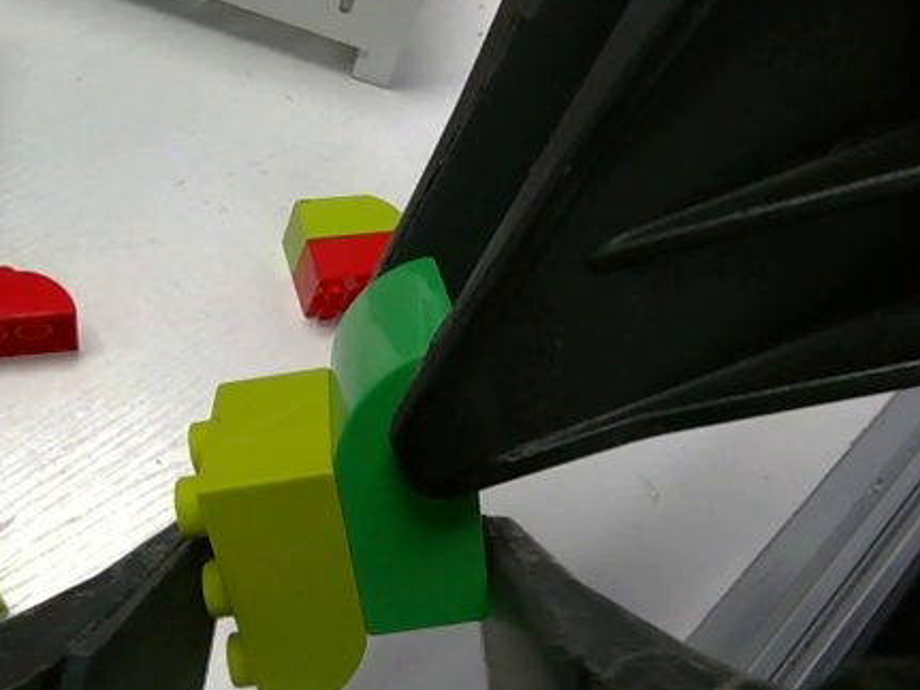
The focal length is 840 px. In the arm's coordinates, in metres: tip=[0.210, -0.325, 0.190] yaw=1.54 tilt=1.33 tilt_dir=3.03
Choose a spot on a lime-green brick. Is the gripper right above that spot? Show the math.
Lime-green brick: pixel (323, 216)
Where the gripper would land: (346, 533)
Gap right in the image ≈ 0.024 m (measured in the arm's xy plane; from this camera angle, the point appears left of the landing spot)
Gap up in the image ≈ 0.185 m
Image right, in the arm's axes = (cos(yaw), sin(yaw)) = (cos(1.54), sin(1.54)) = (0.031, 1.000)
Image up, in the arm's axes = (-sin(yaw), cos(yaw)) = (-1.000, 0.031)
Move = gap right × image right + gap up × image up = 0.024 × (0.031, 1.000) + 0.185 × (-1.000, 0.031) = (-0.184, 0.030) m
New position = tip + move = (0.210, -0.325) + (-0.184, 0.030) = (0.026, -0.295) m
Distance to move = √((-0.184)² + 0.030²) = 0.186 m
Lined up (within 0.02 m)? 0.186 ≥ 0.02, so no
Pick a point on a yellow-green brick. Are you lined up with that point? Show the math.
Yellow-green brick: pixel (261, 496)
Where the gripper would land: (346, 533)
Gap right in the image ≈ -0.021 m
Gap up in the image ≈ -0.007 m (measured in the arm's xy plane; from this camera angle, the point appears above the landing spot)
Image right, in the arm's axes = (cos(yaw), sin(yaw)) = (cos(1.54), sin(1.54)) = (0.031, 1.000)
Image up, in the arm's axes = (-sin(yaw), cos(yaw)) = (-1.000, 0.031)
Move = gap right × image right + gap up × image up = -0.021 × (0.031, 1.000) + (-0.007) × (-1.000, 0.031) = (0.006, -0.021) m
New position = tip + move = (0.210, -0.325) + (0.006, -0.021) = (0.216, -0.346) m
Distance to move = √(0.006² + (-0.021)²) = 0.022 m
Lined up (within 0.02 m)? 0.022 ≥ 0.02, so no
